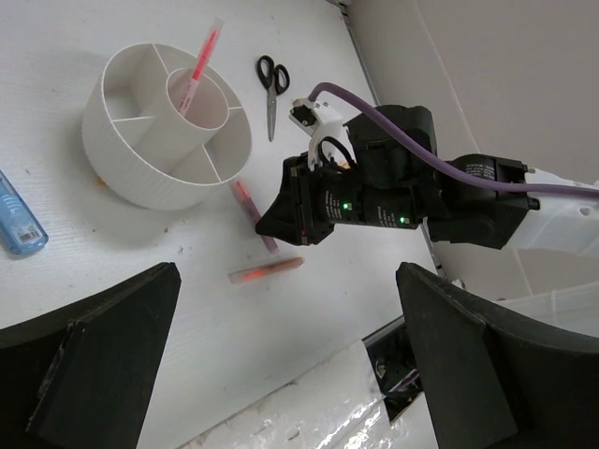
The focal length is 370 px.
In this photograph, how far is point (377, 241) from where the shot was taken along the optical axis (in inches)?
25.92

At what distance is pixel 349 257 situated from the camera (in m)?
0.589

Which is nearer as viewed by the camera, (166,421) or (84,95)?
(166,421)

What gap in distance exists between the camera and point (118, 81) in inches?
13.99

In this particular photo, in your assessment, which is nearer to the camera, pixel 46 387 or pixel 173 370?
pixel 46 387

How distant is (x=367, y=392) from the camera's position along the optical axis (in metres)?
0.519

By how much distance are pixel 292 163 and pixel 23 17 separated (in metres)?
0.300

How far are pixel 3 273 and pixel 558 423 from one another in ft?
1.175

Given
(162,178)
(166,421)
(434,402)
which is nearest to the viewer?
(434,402)

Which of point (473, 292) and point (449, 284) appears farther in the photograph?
point (473, 292)

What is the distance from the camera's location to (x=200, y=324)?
0.384 metres

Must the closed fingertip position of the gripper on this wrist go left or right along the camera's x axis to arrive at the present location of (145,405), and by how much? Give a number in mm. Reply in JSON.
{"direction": "left", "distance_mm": 45}

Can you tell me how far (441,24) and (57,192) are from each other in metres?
0.797

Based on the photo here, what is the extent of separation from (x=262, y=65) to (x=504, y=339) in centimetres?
60.0

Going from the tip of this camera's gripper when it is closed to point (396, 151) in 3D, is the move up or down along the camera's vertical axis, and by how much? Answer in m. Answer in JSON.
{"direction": "up", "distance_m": 0.081}

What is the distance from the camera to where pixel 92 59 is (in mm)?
393

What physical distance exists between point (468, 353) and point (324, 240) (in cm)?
47.1

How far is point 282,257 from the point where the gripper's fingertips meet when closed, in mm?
342

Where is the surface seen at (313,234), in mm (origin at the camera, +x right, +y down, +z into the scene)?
(12, 5, 398)

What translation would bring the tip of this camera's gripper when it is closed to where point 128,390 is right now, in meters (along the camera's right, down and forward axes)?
(-0.045, 0.031, -0.042)

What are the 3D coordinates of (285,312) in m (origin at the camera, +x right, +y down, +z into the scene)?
(-0.021, 0.106, 0.466)

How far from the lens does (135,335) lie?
111 mm

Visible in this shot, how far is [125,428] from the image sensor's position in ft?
0.347

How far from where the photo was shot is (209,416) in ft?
1.180

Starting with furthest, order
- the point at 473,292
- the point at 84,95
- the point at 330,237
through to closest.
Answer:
the point at 473,292 > the point at 330,237 > the point at 84,95

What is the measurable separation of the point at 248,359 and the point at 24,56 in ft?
1.240

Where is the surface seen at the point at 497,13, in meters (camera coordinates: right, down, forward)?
(0.379, -0.420, 0.703)
